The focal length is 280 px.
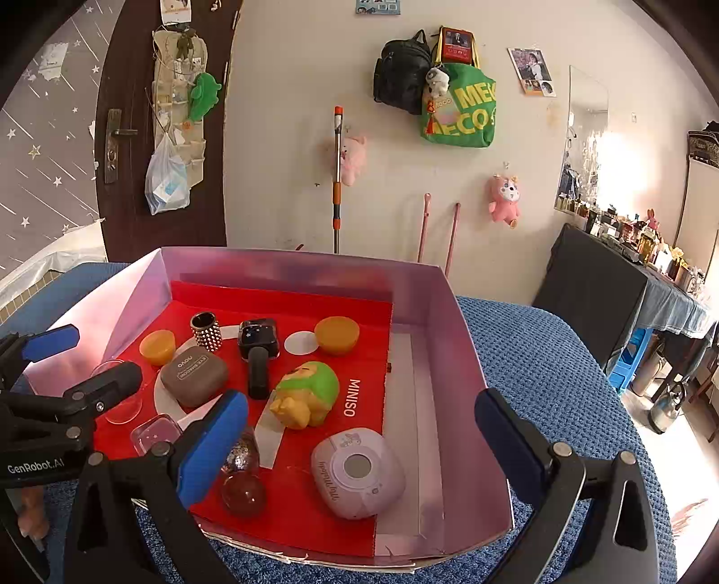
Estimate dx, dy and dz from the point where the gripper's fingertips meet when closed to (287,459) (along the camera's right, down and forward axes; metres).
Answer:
(-0.046, 0.054, 0.018)

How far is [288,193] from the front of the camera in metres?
1.239

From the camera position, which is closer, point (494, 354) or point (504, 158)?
point (494, 354)

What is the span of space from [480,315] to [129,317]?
40.1cm

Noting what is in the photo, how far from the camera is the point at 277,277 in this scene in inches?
10.18

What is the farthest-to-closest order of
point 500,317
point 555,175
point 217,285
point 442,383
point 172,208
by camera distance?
point 555,175 > point 172,208 > point 500,317 > point 217,285 > point 442,383

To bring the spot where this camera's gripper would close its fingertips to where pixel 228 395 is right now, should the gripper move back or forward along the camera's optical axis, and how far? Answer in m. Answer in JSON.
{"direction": "back", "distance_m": 0.032}

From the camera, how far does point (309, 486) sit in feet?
0.440

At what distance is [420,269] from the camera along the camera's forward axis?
0.244 metres

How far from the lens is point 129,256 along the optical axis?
0.701 metres

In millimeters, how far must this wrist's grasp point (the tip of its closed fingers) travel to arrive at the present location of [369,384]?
77

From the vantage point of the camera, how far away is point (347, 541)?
0.106 m

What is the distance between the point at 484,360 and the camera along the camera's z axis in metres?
0.242

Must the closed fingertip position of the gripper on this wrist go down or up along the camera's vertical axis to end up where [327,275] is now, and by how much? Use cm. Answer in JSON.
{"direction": "up", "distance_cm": 7.1}

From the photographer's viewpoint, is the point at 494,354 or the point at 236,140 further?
the point at 236,140

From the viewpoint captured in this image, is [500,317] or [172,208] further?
[172,208]

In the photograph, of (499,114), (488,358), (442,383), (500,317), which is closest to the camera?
(442,383)

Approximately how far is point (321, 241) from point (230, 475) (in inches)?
52.13

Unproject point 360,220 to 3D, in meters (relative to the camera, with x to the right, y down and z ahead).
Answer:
(-0.001, -0.438, 1.276)

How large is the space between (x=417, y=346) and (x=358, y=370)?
0.067 m

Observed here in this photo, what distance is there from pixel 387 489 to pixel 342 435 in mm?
39

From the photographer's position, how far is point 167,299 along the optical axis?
27.1 centimetres

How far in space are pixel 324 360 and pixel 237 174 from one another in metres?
1.369

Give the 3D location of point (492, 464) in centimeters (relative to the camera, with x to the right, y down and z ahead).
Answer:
(5.4, 6.2, 9.1)

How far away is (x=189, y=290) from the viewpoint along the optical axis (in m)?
0.266

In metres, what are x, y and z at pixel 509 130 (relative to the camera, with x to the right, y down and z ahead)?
(0.695, -0.849, 0.939)

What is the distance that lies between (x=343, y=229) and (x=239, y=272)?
3.638ft
